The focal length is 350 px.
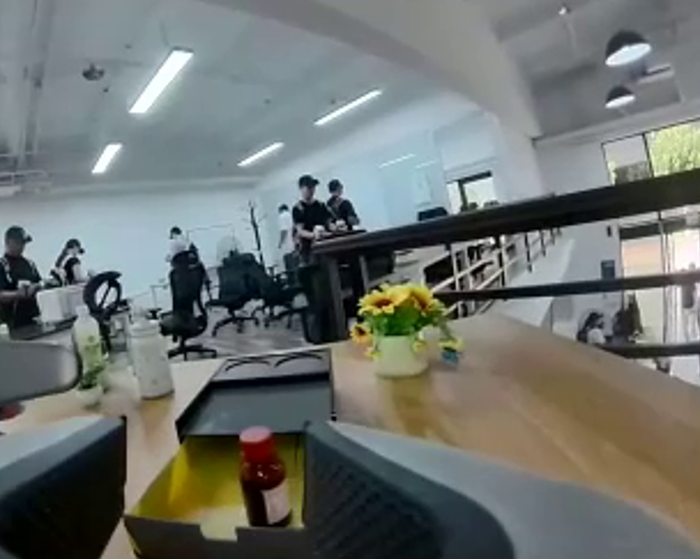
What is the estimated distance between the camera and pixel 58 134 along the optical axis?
3622 mm

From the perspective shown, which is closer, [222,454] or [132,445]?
[222,454]

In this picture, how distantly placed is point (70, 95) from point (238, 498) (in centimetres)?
482.4

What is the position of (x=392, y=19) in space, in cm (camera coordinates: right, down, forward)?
(38.9, -165.6, 203.3)

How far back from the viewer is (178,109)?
434.2 centimetres

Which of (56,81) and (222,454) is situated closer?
(222,454)

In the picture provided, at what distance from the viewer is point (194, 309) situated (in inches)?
119.82

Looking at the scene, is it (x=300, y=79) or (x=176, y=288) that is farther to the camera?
(x=300, y=79)

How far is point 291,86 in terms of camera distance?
4.876 m

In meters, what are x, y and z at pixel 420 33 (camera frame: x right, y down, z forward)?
(0.631, -1.766, 2.350)

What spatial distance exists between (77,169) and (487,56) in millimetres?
6114

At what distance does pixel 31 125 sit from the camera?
3.002m

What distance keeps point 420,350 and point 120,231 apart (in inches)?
221.85

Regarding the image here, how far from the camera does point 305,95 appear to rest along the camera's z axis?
202.61 inches

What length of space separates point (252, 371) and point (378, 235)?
32.29 inches

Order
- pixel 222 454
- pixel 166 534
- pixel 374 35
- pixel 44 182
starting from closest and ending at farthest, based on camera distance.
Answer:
1. pixel 166 534
2. pixel 222 454
3. pixel 374 35
4. pixel 44 182

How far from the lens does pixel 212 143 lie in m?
5.606

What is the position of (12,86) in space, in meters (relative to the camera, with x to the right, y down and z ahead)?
(-3.434, -2.148, 2.215)

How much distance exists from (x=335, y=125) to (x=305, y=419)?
610.0cm

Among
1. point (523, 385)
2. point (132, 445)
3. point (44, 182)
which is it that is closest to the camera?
point (132, 445)

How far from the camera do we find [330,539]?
0.082 meters

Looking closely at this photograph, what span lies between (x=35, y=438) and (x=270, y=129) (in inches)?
252.67

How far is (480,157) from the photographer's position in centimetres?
514.3
